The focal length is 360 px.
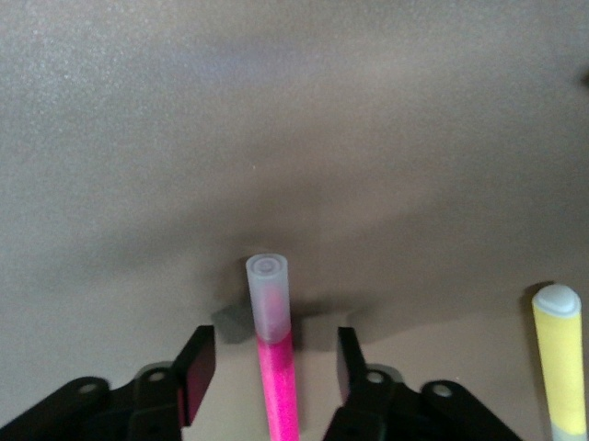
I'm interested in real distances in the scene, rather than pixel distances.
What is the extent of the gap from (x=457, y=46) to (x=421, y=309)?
0.327 ft

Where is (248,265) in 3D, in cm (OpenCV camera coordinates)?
(-1.9, 1.6, 13.8)

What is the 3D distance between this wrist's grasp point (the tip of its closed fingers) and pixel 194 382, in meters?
0.043

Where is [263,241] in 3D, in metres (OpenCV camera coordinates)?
(-0.012, 0.006, 0.133)

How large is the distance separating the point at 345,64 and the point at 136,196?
0.268 ft

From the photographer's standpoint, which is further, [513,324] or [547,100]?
[513,324]

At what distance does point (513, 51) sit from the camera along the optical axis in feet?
0.321

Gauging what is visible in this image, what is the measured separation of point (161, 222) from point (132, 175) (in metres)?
0.020

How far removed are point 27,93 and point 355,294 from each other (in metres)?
0.132

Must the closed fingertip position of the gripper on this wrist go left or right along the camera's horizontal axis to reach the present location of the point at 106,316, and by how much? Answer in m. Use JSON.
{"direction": "left", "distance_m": 0.073}

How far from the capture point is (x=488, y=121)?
10.8 cm

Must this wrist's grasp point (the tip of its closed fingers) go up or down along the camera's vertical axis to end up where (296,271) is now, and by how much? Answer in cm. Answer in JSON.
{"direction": "up", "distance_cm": 4.4}

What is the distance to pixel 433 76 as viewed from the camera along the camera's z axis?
10.2cm

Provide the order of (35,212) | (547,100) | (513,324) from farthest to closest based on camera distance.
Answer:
(513,324), (35,212), (547,100)

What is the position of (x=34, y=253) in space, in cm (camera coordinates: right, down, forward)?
(-10.3, 1.1, 13.8)

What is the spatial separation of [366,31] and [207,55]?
0.146 ft

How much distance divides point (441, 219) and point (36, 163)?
0.140 metres

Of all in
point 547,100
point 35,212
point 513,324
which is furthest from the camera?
point 513,324

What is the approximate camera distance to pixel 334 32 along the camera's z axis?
9.7 cm

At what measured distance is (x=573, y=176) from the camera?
0.117 m

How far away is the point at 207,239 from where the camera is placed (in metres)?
0.133

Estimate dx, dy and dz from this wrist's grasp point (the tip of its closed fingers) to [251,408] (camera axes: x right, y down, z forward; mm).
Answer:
(-14, 36, 25)

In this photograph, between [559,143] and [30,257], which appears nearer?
[559,143]

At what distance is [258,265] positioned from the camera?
0.451 feet

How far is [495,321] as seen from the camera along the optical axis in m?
0.152

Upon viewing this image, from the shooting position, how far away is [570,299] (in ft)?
0.452
